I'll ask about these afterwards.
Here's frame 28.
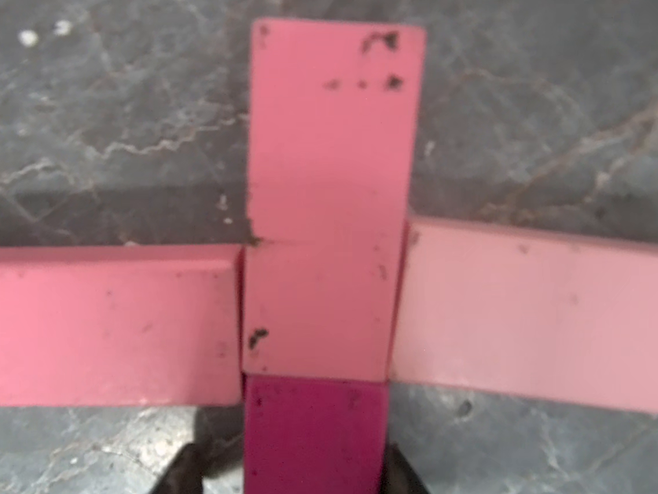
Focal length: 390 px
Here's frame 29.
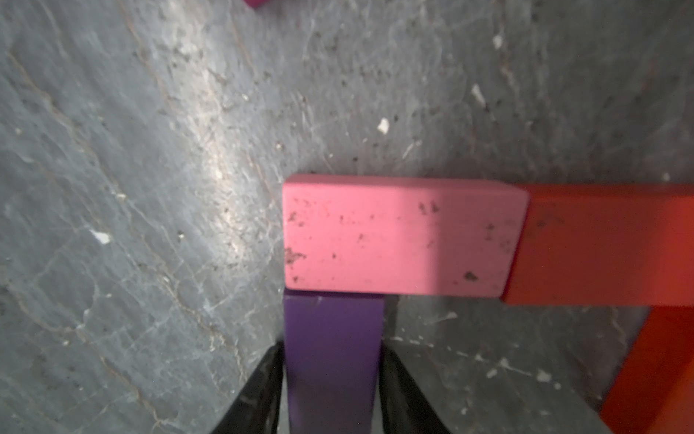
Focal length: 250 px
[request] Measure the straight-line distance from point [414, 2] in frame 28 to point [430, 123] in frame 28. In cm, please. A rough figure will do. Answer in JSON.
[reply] {"value_cm": 2}
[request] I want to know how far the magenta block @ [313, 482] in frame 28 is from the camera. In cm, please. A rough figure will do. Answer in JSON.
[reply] {"value_cm": 8}
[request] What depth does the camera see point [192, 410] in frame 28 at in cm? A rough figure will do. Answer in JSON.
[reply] {"value_cm": 9}
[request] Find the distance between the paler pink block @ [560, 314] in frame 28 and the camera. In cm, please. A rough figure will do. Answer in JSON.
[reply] {"value_cm": 8}
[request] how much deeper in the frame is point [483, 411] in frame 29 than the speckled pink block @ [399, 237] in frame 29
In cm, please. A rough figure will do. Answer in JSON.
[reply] {"value_cm": 4}
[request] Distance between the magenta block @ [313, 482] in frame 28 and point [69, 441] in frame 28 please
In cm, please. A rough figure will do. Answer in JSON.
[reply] {"value_cm": 6}
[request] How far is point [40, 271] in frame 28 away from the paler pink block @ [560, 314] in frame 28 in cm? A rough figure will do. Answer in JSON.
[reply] {"value_cm": 10}
